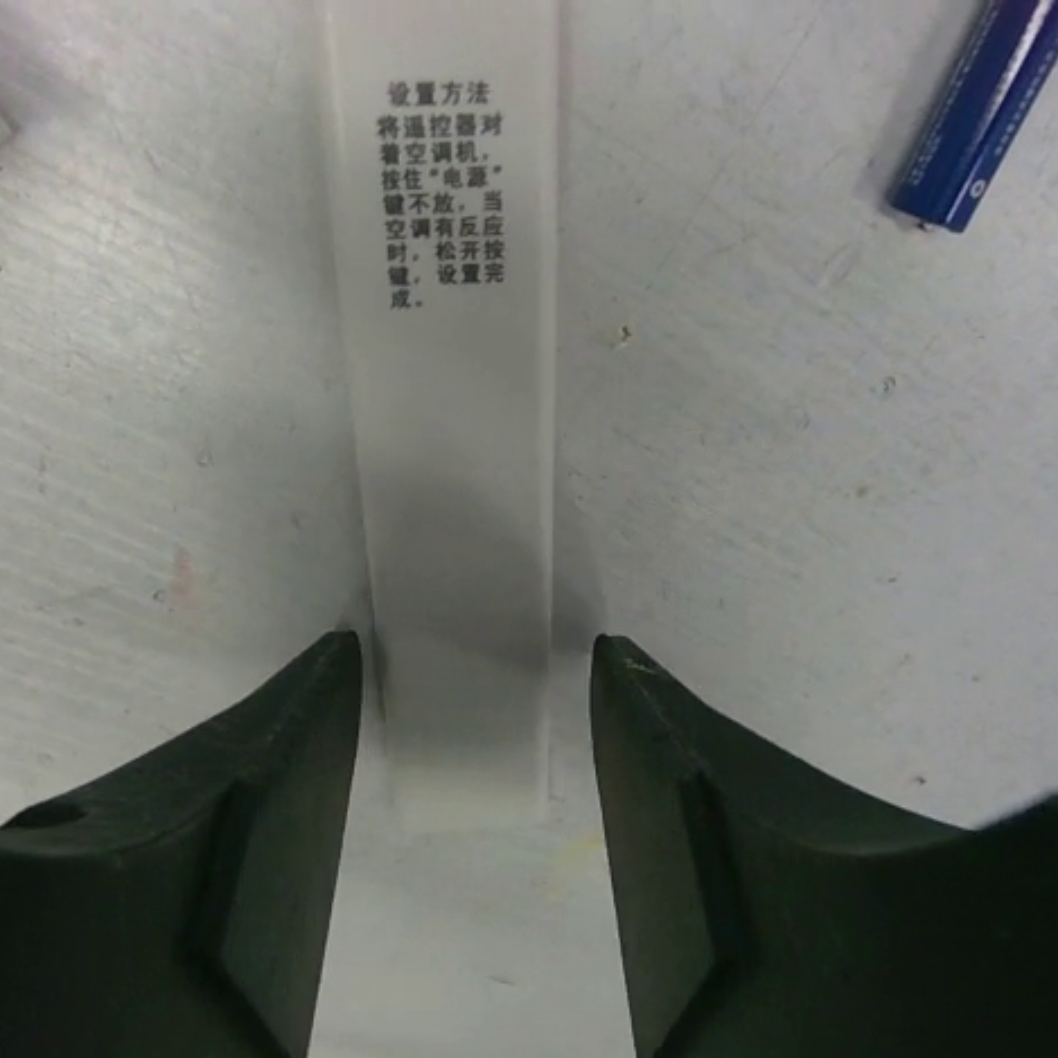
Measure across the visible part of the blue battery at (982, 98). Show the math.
Actual span ≈ 1.0 cm
Edges: (950, 81), (1023, 121)
Span in pixels = √((1023 − 950)² + (121 − 81)²) = 83 px
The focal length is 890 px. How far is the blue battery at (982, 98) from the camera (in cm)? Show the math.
Distance from the camera = focal length × actual span / span in pixels = 890 × 1.0 / 83 = 10.7 cm
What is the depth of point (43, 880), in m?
0.045
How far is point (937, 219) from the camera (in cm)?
11.3
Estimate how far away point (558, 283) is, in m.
0.121
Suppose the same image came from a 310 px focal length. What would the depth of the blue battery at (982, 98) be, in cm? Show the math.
Distance from the camera = focal length × actual span / span in pixels = 310 × 1.0 / 83 = 3.7 cm
